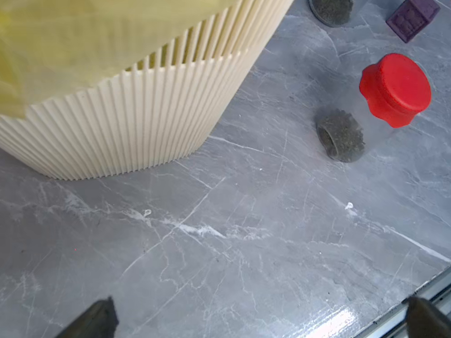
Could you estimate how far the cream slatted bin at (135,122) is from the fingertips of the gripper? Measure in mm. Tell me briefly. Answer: About 147 millimeters.
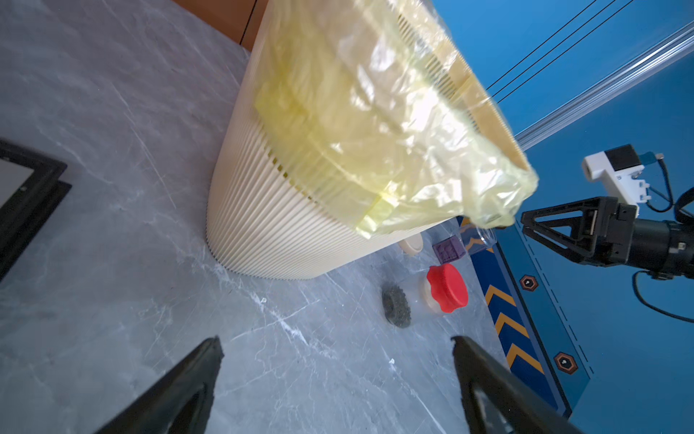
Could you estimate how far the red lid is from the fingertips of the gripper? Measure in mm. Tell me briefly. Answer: About 316 millimeters.
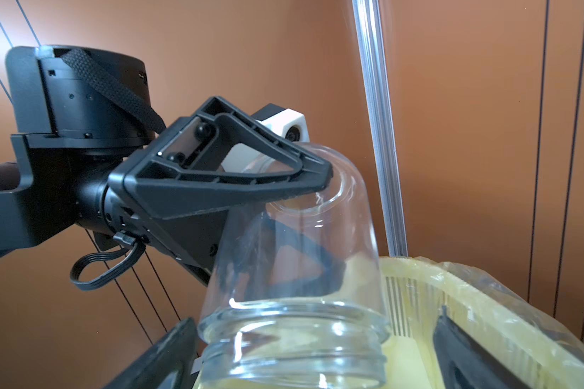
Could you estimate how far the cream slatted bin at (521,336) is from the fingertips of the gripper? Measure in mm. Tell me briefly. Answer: About 175 millimeters.
